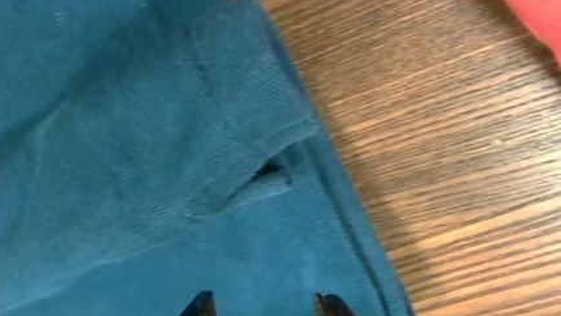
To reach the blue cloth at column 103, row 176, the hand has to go left.
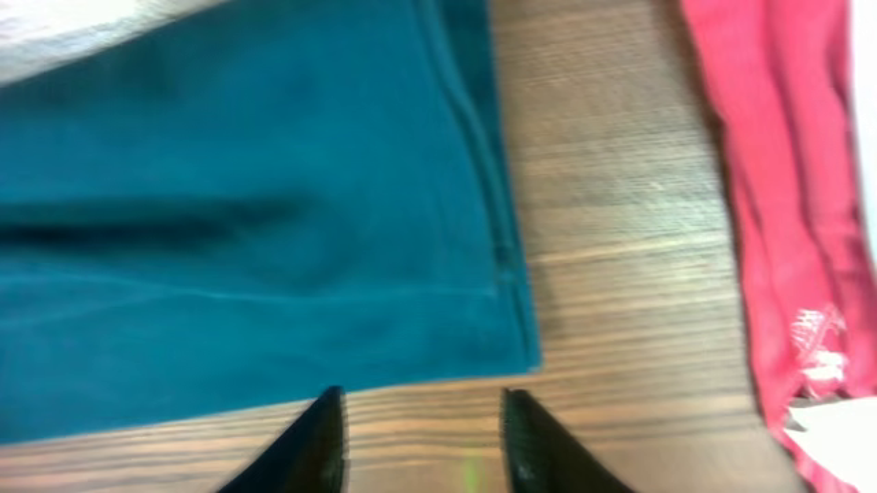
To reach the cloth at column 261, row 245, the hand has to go left.
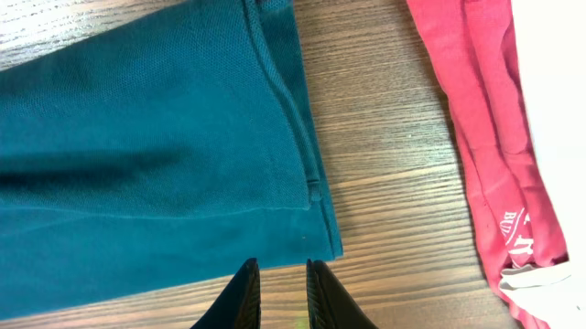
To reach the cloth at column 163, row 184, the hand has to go left.
